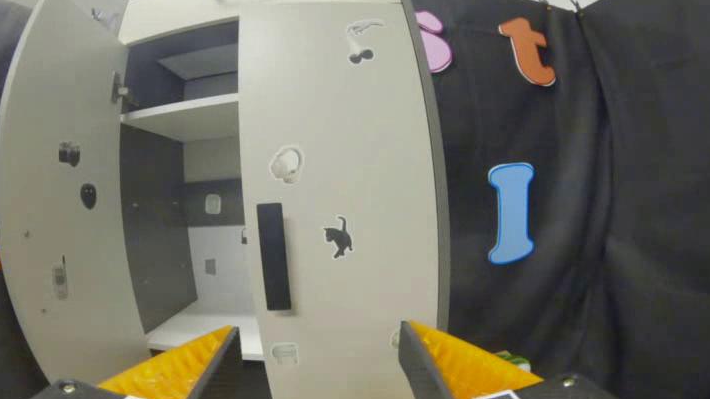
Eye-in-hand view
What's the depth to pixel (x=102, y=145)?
36.9 cm
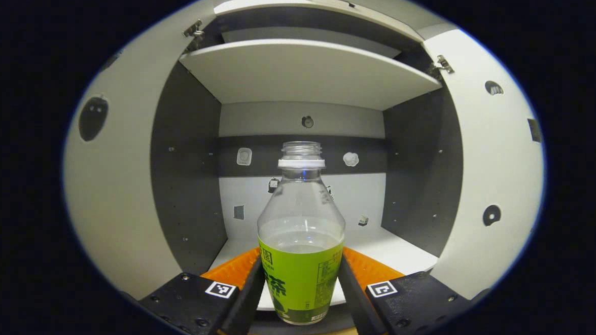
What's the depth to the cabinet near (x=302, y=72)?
25.2 cm
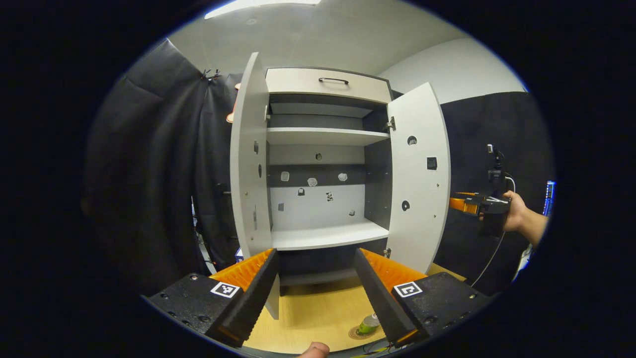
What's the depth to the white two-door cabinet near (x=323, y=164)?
75.4 cm
